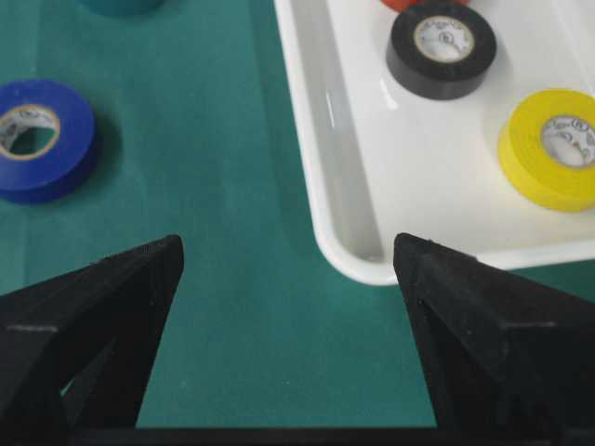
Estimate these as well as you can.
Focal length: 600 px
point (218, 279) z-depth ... 32 centimeters
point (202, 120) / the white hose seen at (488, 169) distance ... white hose not found
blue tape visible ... yes
